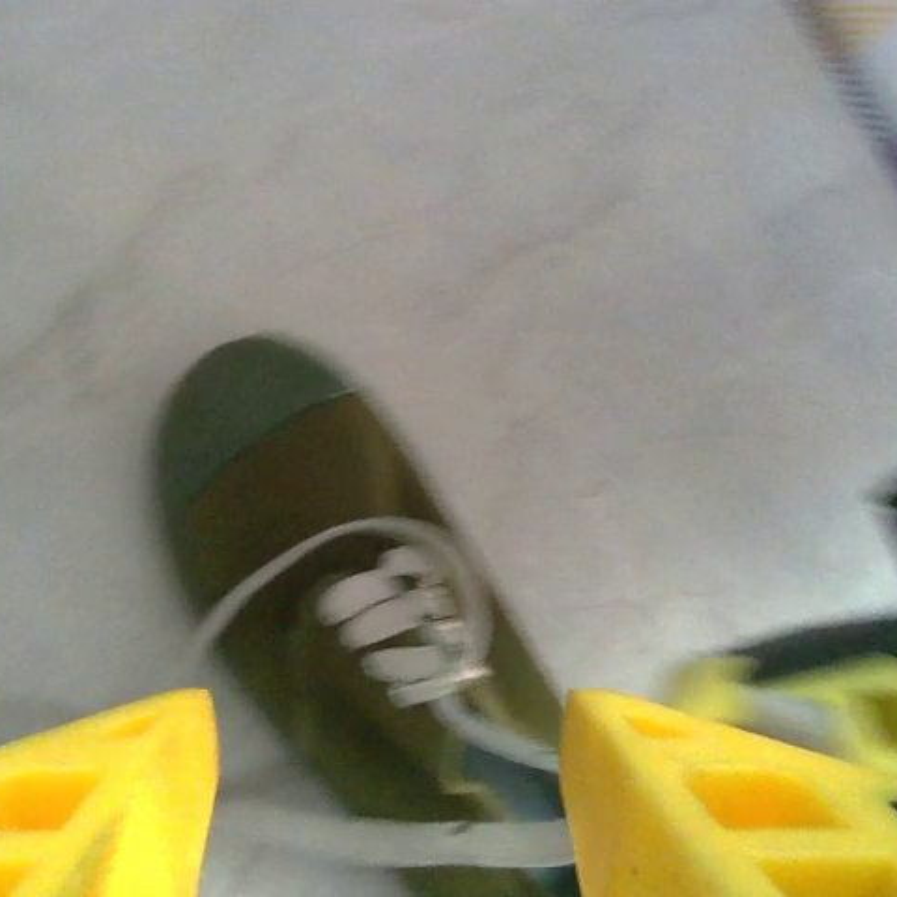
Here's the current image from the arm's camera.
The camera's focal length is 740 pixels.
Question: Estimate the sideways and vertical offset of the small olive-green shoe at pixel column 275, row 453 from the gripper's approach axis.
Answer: Left 0.037 metres / down 0.039 metres.

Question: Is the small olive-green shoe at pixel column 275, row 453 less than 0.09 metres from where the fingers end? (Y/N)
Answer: N.

